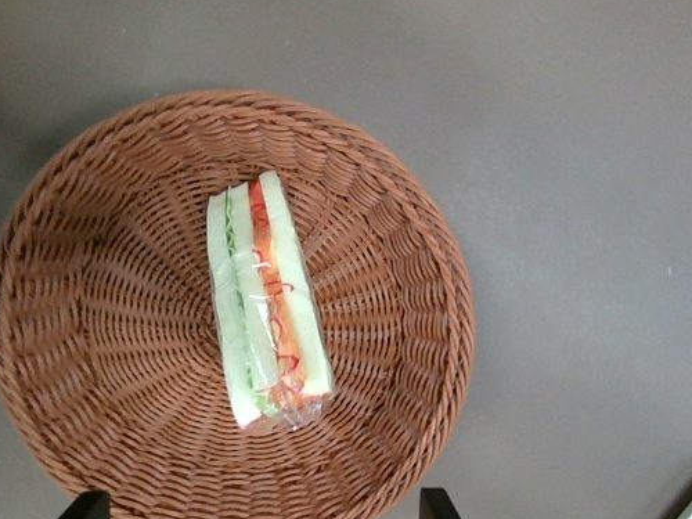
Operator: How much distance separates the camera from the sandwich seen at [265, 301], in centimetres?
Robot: ~26.7 cm.
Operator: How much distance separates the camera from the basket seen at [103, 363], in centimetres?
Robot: ~36.0 cm.
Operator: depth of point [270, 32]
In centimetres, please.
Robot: ~34.5 cm.
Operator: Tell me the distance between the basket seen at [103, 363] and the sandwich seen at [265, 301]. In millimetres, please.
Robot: ~164 mm.
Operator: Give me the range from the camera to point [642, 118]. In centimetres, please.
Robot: ~36.1 cm.
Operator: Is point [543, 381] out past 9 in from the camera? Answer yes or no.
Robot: Yes.
